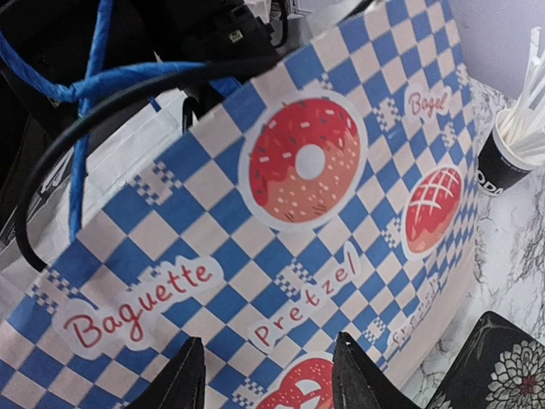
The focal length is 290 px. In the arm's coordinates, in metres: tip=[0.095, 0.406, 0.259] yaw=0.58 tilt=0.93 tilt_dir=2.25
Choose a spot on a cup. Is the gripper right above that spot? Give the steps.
Cup: at (500, 169)
Spot straight below the gripper: (273, 350)
Error right in the picture: about 0.283 m
Error up in the picture: about 0.172 m
Picture right, in the arm's axes = (cos(yaw), sin(yaw)) = (cos(0.58), sin(0.58)) = (0.836, 0.548)
Picture up, in the arm's axes = (-sin(yaw), cos(yaw)) = (-0.548, 0.836)
Move = error right * picture right + error up * picture up = 0.283 * (0.836, 0.548) + 0.172 * (-0.548, 0.836) = (0.142, 0.299) m
Target = tip + move = (0.095, 0.406) + (0.142, 0.299) = (0.237, 0.705) m
Length of the move = sqrt(0.142^2 + 0.299^2) = 0.331 m
Lined up (within 0.02 m)? 0.331 >= 0.02, so no
